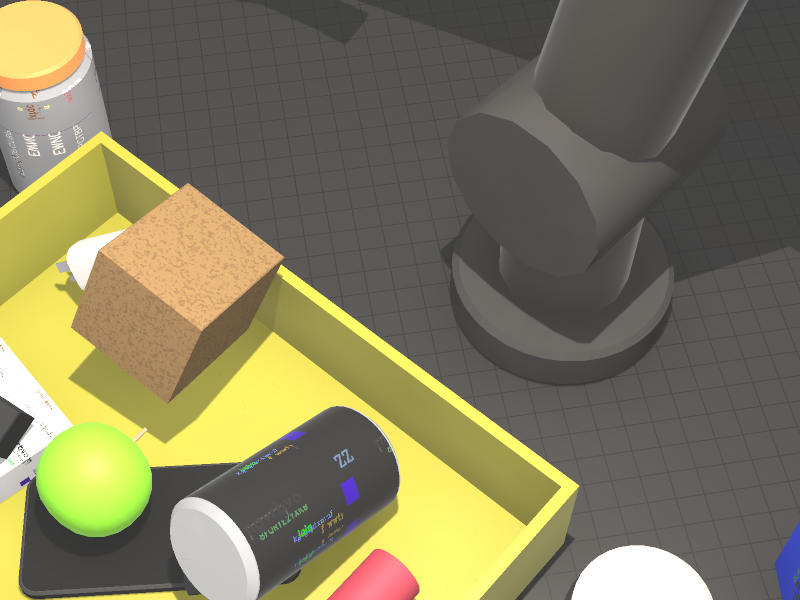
viewer distance to the box at [175, 291] - 75.7 centimeters
far object the spot at [138, 234] vs the spot at [681, 569] - The spot at [138, 234]
the spot at [179, 400] distance from the jar at [45, 89] - 20.8 centimeters
spatial distance the box at [175, 291] to the can at [284, 505] - 13.0 centimeters
range the spot at [138, 234] to the spot at [681, 569] - 34.1 centimeters
3D distance between the spot at [261, 347] and the spot at [38, 599] - 20.6 centimeters
